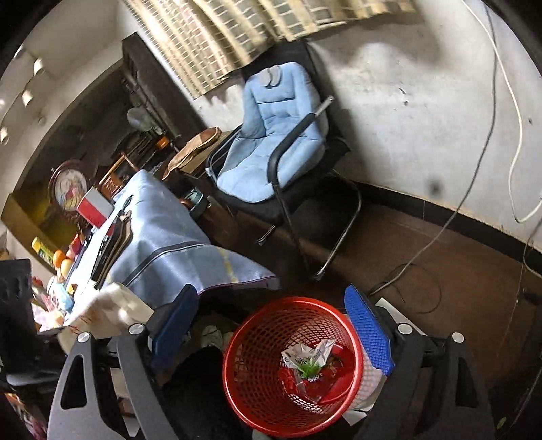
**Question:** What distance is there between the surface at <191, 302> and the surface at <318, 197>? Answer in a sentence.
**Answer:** The estimated distance from the surface at <318, 197> to the surface at <191, 302> is 121.2 cm.

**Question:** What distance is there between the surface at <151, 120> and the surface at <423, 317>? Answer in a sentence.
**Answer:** The estimated distance from the surface at <423, 317> to the surface at <151, 120> is 311.3 cm.

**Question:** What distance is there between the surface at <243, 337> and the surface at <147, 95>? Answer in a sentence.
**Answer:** The estimated distance from the surface at <147, 95> to the surface at <243, 337> is 232.9 cm.

